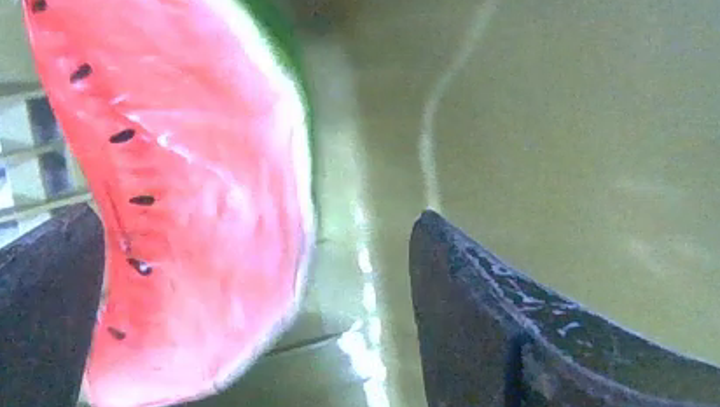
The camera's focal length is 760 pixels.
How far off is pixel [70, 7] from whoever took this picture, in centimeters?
14 cm.

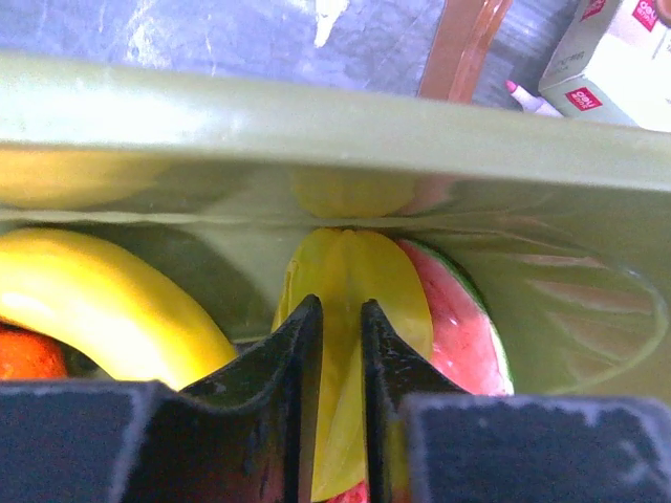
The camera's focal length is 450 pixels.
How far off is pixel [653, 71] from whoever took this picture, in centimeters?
19 cm.

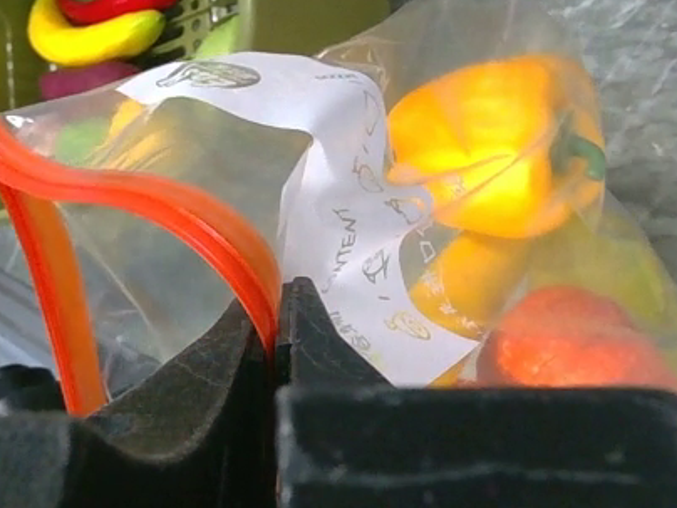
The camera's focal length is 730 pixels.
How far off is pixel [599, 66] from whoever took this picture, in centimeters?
38 cm.

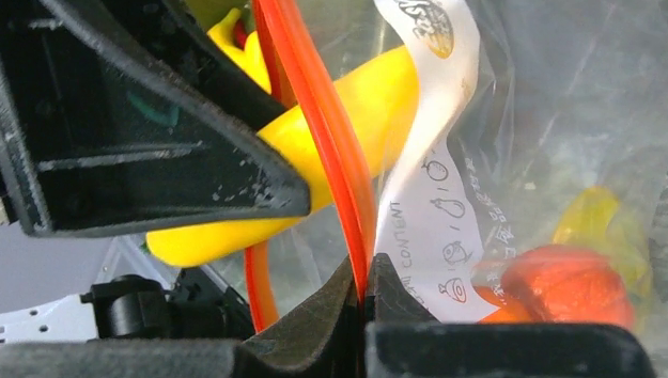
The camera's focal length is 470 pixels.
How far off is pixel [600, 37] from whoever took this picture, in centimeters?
34 cm.

